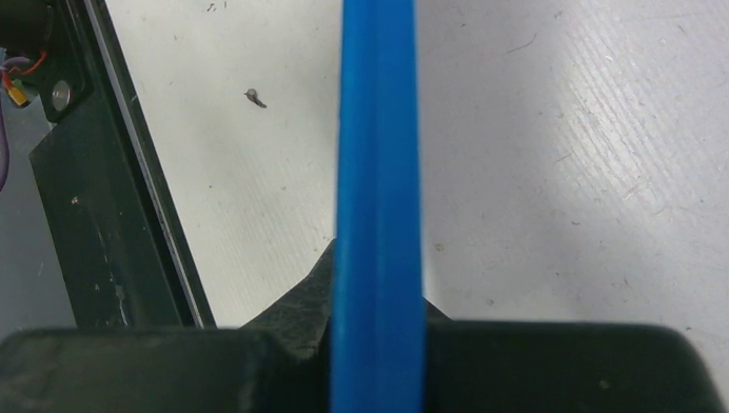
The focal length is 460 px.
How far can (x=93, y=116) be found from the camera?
1.415ft

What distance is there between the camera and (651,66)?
0.23 metres

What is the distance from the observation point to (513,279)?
0.857ft

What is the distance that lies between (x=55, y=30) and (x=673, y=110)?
533 millimetres

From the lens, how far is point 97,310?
42.7cm

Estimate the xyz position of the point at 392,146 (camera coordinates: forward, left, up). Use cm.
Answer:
(6.1, -0.4, 0.8)

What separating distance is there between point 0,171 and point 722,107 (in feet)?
2.17

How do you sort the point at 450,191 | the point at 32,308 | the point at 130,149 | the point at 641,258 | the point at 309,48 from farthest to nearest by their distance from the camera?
the point at 32,308 > the point at 130,149 > the point at 309,48 > the point at 450,191 > the point at 641,258

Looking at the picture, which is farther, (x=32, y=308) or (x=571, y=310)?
(x=32, y=308)

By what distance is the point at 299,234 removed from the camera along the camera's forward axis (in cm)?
32.7

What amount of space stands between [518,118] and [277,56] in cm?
18.2

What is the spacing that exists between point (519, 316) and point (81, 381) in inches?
10.11

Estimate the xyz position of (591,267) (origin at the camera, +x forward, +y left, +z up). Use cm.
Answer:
(24.3, -12.1, -3.2)

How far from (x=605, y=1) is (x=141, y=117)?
370mm

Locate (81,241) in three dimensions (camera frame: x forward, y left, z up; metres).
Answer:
(0.439, 0.274, -0.034)

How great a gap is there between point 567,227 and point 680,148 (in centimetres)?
6.6

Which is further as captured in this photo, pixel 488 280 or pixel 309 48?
pixel 309 48

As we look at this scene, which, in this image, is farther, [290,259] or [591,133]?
[290,259]

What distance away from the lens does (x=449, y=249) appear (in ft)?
0.91

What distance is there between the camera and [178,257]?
1.261 ft

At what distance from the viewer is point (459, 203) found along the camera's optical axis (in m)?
0.28

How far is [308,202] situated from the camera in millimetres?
325

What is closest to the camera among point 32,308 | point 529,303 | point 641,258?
point 641,258
